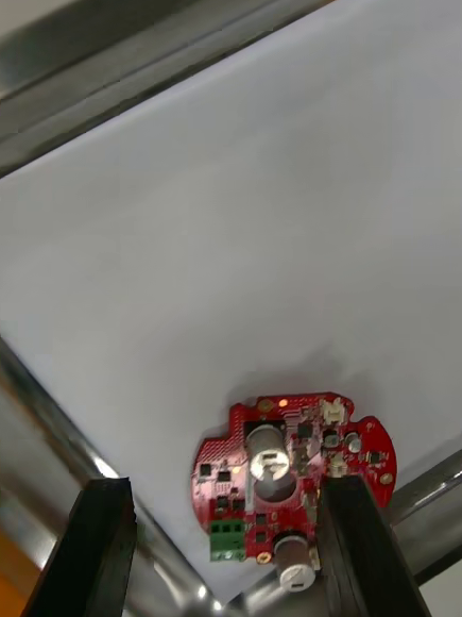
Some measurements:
Q: depth from camera for pixel (215, 447)
A: 17.7 centimeters, roughly.
Q: Pixel (215, 447) and pixel (334, 236): distance?
A: The distance is about 9.9 centimeters.
Q: Depth estimate for pixel (344, 254), please.
A: Looks like 16.6 centimeters.
Q: From this vantage point, how far off is pixel (252, 211)?
A: I'd say 15.2 centimeters.
Q: What's the distance from my viewpoint to pixel (343, 390)?
A: I'd say 18.7 centimeters.
